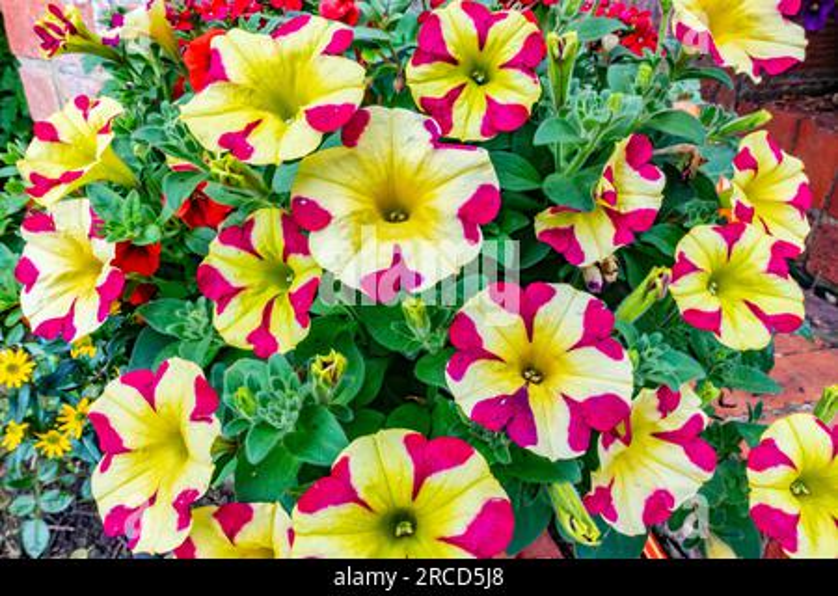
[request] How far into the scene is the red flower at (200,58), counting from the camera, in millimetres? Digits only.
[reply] 455
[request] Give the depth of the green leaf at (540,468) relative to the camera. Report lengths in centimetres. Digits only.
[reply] 41.9
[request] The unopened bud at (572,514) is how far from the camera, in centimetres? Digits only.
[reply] 41.4
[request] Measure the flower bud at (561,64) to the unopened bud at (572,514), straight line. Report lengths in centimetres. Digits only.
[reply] 17.5
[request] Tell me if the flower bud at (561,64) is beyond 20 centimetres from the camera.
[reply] yes
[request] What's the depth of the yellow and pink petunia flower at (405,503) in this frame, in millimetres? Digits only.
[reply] 394
